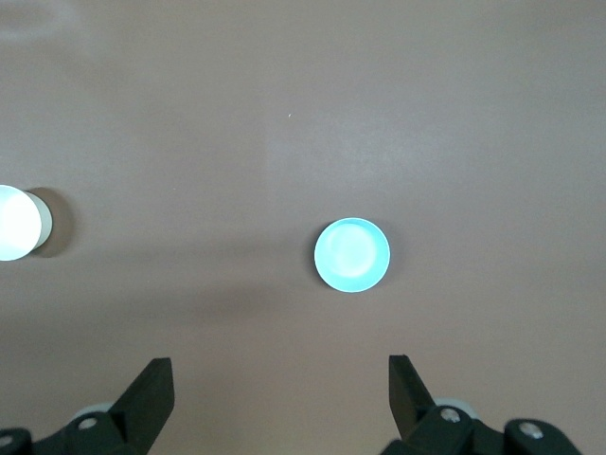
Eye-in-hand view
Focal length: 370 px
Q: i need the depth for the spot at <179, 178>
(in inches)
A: 23.9 inches
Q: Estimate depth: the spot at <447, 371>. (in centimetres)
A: 64.0 centimetres
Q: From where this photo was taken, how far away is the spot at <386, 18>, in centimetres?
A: 58.0 centimetres
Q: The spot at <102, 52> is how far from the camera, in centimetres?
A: 58.7 centimetres
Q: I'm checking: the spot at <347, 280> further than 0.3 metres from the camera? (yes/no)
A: yes
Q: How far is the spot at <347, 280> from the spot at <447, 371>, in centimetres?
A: 24.5 centimetres
